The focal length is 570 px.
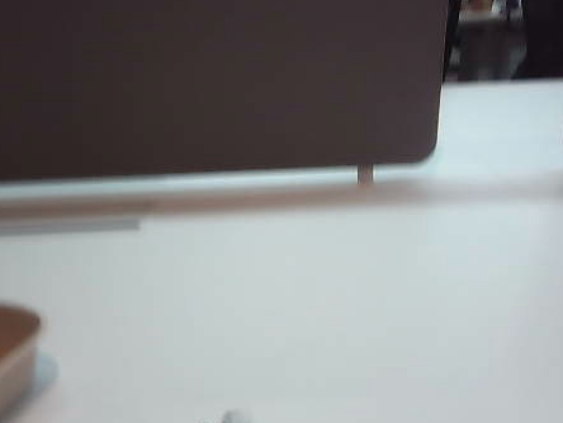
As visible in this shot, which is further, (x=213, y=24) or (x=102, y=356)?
(x=213, y=24)

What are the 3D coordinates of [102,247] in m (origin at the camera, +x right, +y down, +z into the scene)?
(-0.212, 0.042, 0.680)

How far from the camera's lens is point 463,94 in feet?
4.725

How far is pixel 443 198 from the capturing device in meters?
0.787

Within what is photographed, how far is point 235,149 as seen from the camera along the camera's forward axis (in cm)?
82.3

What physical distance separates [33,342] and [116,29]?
0.465 m

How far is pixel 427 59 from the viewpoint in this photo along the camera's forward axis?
30.92 inches

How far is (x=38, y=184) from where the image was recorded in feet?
2.872

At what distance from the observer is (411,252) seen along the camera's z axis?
641 millimetres

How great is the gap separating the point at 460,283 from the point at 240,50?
1.361 feet

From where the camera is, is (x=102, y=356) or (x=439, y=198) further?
(x=439, y=198)

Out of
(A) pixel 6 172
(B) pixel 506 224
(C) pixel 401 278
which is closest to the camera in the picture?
(C) pixel 401 278

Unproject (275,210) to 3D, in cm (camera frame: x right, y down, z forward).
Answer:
(-0.8, -0.2, 76.8)

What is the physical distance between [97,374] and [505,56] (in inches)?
149.66

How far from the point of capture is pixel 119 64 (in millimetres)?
763

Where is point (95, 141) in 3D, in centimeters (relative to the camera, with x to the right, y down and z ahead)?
(-26.0, -9.8, 80.6)

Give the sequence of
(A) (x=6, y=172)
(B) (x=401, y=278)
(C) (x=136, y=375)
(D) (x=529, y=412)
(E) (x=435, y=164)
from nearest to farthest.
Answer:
(D) (x=529, y=412)
(C) (x=136, y=375)
(B) (x=401, y=278)
(A) (x=6, y=172)
(E) (x=435, y=164)

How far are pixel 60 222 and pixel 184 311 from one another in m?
0.305

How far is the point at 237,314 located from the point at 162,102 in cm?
37.3

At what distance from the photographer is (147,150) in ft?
2.676

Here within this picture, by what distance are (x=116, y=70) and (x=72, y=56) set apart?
5.7 centimetres

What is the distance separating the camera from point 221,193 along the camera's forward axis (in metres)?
0.834

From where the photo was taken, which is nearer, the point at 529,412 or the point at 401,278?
the point at 529,412
